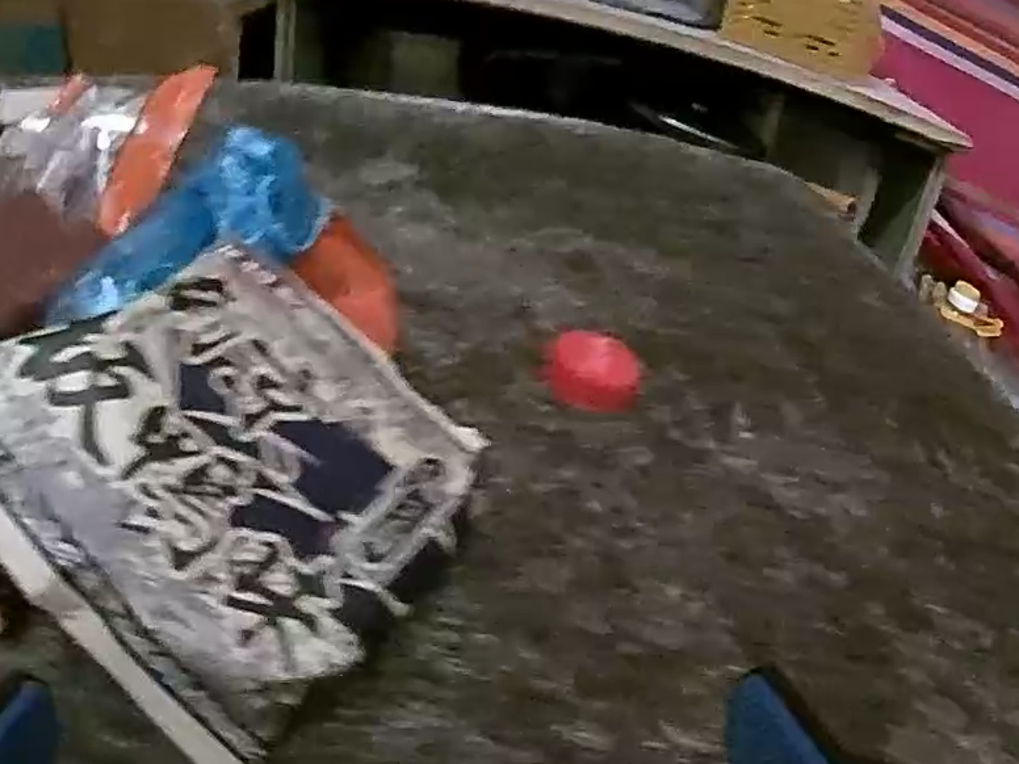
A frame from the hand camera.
For the red bottle cap at <594, 368>, the width is 3cm.
The estimated depth of the red bottle cap at <594, 368> from the camera is 24cm.
From the red bottle cap at <594, 368> to the black-and-white printed packet at <201, 494> it is 14cm.
